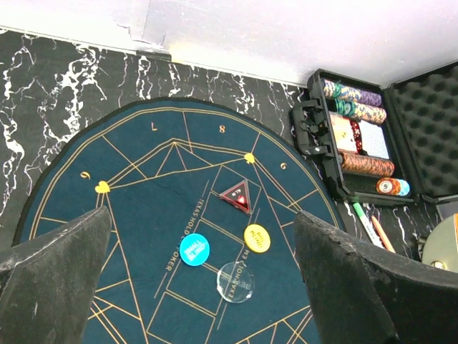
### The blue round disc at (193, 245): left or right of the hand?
Left.

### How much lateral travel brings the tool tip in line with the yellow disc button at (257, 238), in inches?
Right 3.7 in.

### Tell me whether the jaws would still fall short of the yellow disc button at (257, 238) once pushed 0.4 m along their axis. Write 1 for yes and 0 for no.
0

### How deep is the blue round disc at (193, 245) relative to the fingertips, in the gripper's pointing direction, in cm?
14.8 cm.

